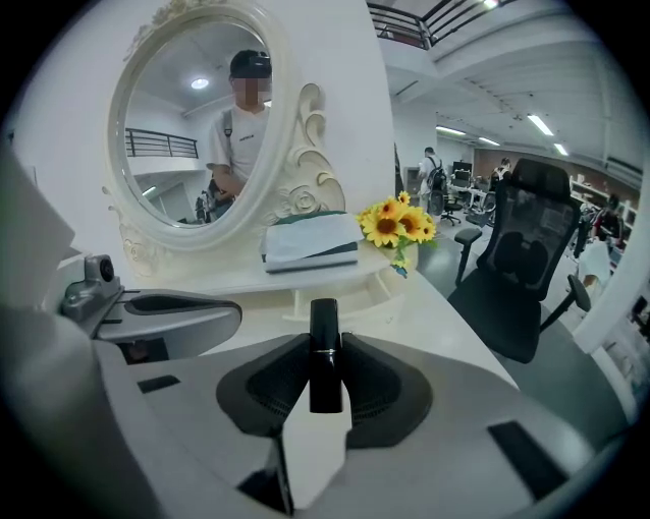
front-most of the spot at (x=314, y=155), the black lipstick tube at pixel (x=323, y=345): the black lipstick tube at pixel (x=323, y=345)
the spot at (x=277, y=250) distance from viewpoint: 23.8 centimeters
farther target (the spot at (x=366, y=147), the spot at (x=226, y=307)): the spot at (x=366, y=147)
